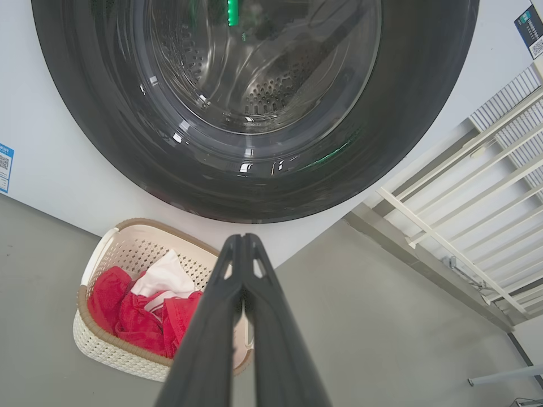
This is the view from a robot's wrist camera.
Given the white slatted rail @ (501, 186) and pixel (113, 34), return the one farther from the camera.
Given the white slatted rail @ (501, 186) and pixel (113, 34), the farther one from the lens is the white slatted rail @ (501, 186).
